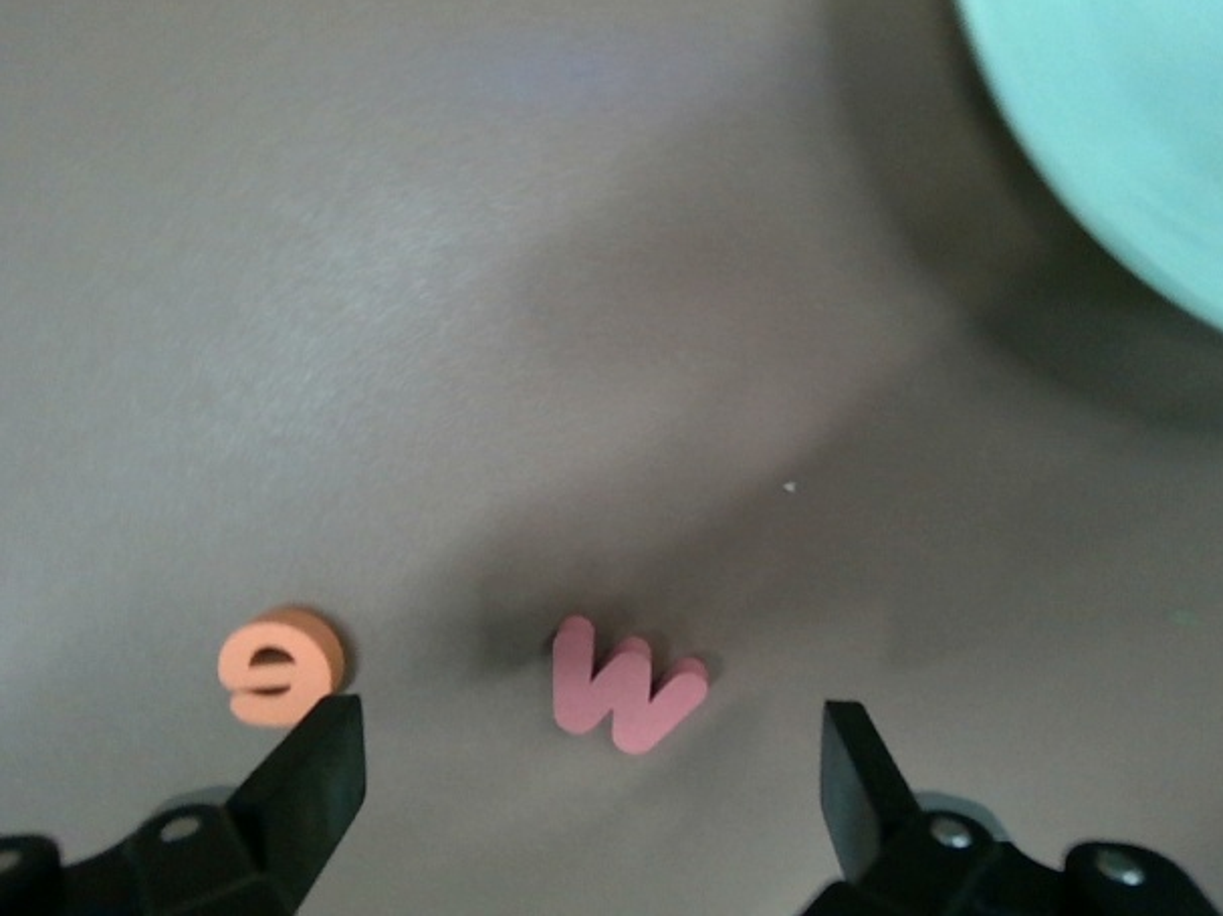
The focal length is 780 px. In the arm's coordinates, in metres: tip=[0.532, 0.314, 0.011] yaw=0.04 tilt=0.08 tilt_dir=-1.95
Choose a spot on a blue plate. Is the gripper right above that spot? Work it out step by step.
Blue plate: pixel (1137, 63)
Where the gripper would land: (603, 693)
Offset right in the image ≈ 0.103 m
Offset up in the image ≈ 0.129 m
Image right, in the arm's axes = (cos(yaw), sin(yaw)) = (cos(0.04), sin(0.04)) = (0.999, 0.040)
Image up, in the arm's axes = (-sin(yaw), cos(yaw)) = (-0.040, 0.999)
Move = offset right × image right + offset up × image up = 0.103 × (0.999, 0.040) + 0.129 × (-0.040, 0.999) = (0.098, 0.133) m
Target = tip + move = (0.532, 0.314) + (0.098, 0.133) = (0.630, 0.447) m
Distance to move = √(0.098² + 0.133²) = 0.165 m
Lined up (within 0.02 m)? 0.165 ≥ 0.02, so no
